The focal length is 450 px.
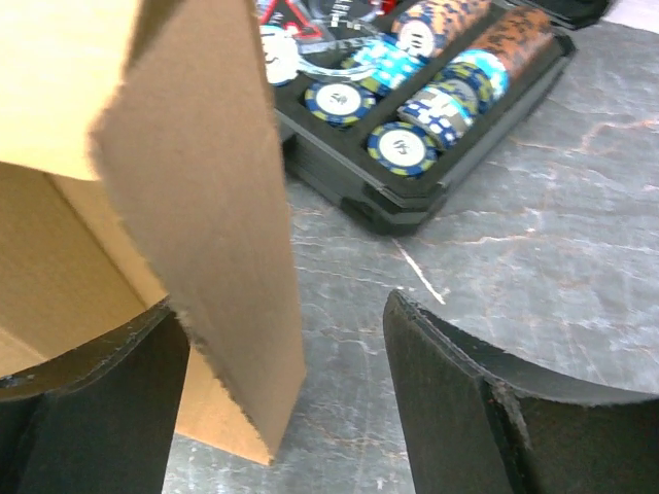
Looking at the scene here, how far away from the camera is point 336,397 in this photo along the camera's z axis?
9.82 inches

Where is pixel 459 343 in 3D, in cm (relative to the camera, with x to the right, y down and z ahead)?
(2.8, 2.1, 9.9)

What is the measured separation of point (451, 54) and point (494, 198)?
10.3 centimetres

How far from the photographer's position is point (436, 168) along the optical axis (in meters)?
0.263

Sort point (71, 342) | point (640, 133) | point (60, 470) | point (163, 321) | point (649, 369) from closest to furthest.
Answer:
point (60, 470) → point (163, 321) → point (71, 342) → point (649, 369) → point (640, 133)

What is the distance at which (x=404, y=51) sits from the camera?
30.0cm

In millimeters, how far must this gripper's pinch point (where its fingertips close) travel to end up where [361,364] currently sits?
126

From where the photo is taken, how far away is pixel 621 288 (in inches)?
11.75

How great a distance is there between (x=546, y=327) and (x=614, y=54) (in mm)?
278

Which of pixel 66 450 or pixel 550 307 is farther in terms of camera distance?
pixel 550 307

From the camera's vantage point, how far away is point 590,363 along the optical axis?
27.3 cm

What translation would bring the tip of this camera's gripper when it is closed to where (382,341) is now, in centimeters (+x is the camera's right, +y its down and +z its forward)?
(4.5, 3.9, 11.9)

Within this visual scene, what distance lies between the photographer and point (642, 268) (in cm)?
30.7

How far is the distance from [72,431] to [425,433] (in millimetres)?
75

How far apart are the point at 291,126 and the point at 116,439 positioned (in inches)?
8.46

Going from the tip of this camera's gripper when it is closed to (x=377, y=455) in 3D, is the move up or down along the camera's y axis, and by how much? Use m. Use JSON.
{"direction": "down", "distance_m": 0.093}

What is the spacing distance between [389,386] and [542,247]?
0.468 ft

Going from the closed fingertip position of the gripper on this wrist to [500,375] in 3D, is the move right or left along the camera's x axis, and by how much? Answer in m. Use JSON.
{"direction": "right", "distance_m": 0.045}

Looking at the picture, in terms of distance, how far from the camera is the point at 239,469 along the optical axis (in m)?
0.227

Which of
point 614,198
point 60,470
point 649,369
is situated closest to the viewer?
point 60,470

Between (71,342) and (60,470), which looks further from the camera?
(71,342)

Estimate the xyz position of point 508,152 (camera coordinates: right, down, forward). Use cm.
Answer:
(13.3, -7.1, 34.6)

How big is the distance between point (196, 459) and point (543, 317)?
0.719 ft

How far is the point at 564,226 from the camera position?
1.041ft

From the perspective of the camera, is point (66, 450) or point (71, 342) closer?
point (66, 450)

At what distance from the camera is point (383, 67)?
0.959 feet

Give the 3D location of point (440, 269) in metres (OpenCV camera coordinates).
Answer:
(0.070, 0.014, 0.293)
